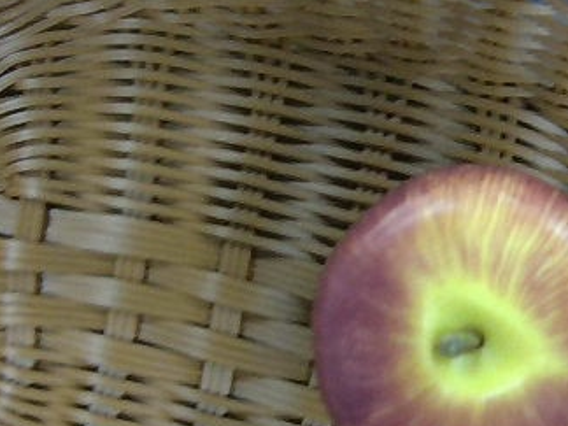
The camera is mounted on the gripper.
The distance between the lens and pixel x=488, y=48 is 21.7cm.
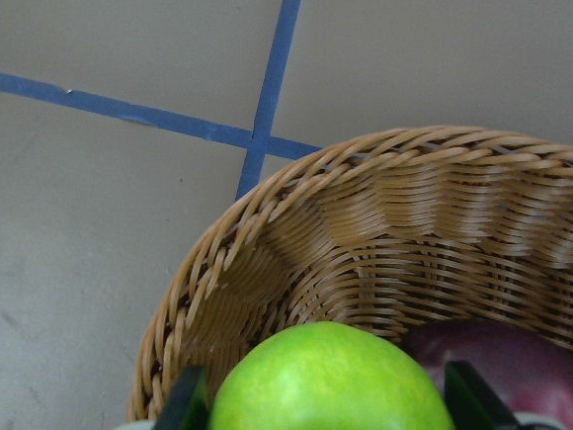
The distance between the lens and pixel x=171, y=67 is 24.8cm.
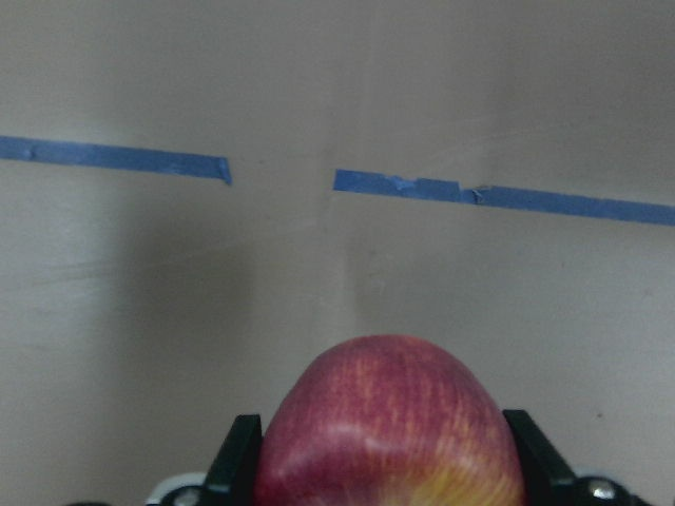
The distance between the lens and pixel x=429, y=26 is 22.1cm.
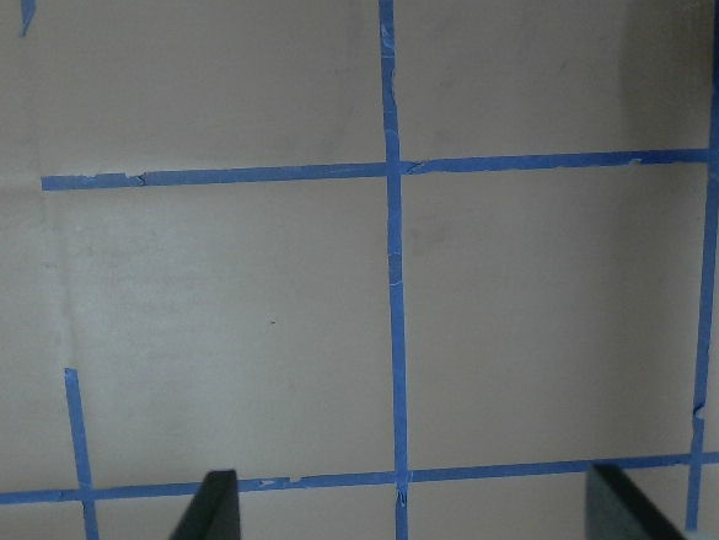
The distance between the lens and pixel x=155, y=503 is 44.9cm.
